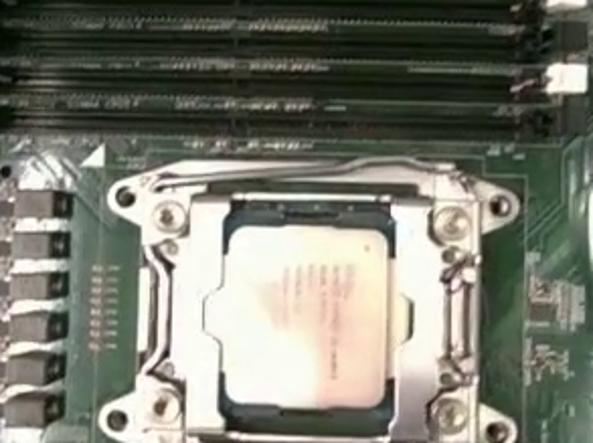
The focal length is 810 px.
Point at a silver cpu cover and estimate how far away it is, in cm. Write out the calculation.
Pixel: (442, 314)
Opposite edges: (140, 309), (480, 315)
Size in pixels = √((480 − 140)² + (315 − 309)²) = 340 px
Real size ≈ 8.3 cm
Depth = focal length × real size / size in pixels = 810 × 8.3 / 340 = 19.8 cm
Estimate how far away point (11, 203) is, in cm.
20.4
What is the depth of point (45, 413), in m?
0.196
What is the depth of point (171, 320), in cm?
19.7
